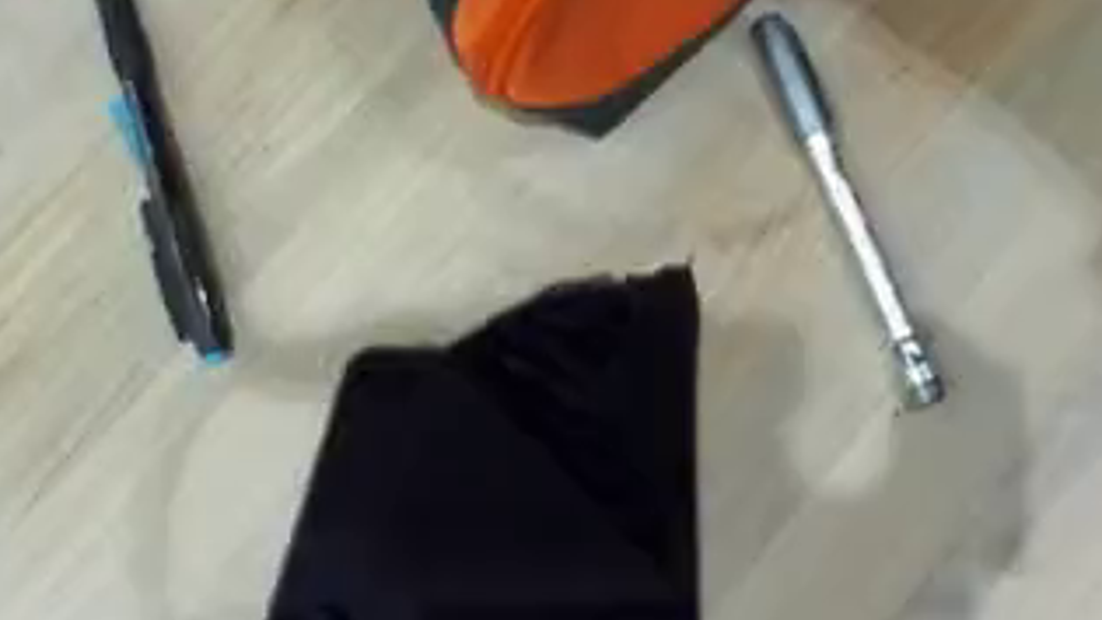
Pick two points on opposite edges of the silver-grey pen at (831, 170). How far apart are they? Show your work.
True span ≈ 14.1 cm
Edge pixels: (767, 19), (932, 406)
Apparent span = √((932 − 767)² + (406 − 19)²) = 421 px
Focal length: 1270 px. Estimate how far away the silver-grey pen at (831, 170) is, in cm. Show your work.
Depth = focal length × true span / apparent span = 1270 × 14.1 / 421 = 42.5 cm
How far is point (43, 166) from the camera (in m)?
0.406
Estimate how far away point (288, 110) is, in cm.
41.9
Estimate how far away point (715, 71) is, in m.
0.439
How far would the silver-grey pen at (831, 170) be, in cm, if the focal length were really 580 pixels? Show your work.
Depth = focal length × true span / apparent span = 580 × 14.1 / 421 = 19.4 cm
